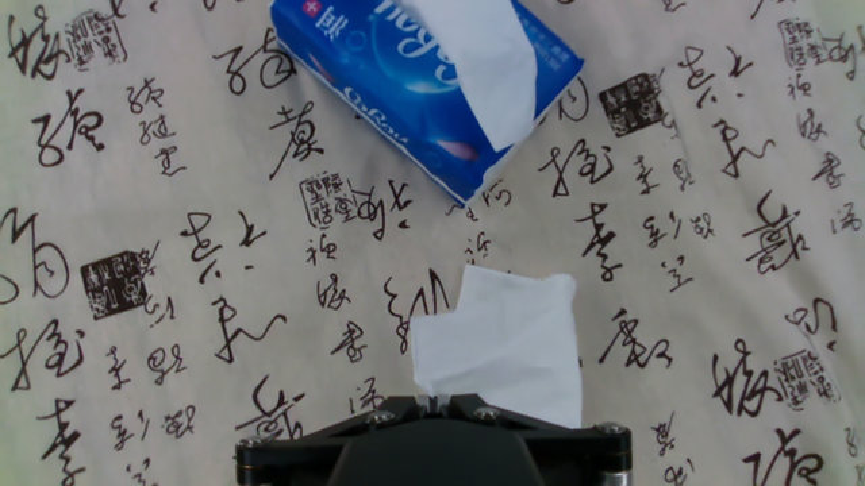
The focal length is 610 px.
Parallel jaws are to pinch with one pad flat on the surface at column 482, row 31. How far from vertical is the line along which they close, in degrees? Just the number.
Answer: 24
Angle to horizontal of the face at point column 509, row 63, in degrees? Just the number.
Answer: 13
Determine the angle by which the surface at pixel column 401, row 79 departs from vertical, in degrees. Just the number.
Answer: 71
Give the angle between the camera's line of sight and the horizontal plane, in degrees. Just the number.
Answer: 81
